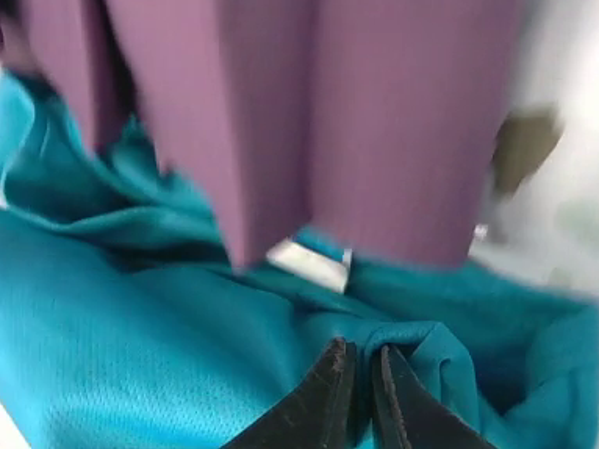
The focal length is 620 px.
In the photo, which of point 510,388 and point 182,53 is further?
point 510,388

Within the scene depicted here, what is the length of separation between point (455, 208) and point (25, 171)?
148mm

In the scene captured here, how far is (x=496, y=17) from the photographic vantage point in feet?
0.369

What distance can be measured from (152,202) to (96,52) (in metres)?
0.056

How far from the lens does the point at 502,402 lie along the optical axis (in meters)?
0.153

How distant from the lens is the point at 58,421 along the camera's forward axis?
165mm

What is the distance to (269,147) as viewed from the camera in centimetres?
12.7

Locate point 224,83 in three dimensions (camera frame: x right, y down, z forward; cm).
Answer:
(-1.3, -2.6, 11.8)

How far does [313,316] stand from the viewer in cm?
17.8

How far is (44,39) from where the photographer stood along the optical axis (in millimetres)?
196

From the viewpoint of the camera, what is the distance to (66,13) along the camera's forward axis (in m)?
0.168

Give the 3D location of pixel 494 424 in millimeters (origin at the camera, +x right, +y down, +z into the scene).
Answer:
(45, 46, 134)

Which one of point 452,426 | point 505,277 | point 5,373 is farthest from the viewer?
point 5,373

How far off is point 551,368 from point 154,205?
0.130m

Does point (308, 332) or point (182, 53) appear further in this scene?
point (308, 332)

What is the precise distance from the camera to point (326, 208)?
0.140 meters

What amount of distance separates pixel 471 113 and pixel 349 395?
0.060 metres

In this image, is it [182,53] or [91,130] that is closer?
[182,53]

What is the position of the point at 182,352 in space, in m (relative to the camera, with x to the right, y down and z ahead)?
(-0.030, 0.034, 0.162)

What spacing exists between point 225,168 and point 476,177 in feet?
0.173

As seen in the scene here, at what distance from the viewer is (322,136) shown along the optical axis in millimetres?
130

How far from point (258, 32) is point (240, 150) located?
2.3 centimetres

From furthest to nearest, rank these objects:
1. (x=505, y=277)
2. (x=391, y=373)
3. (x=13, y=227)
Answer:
1. (x=13, y=227)
2. (x=505, y=277)
3. (x=391, y=373)
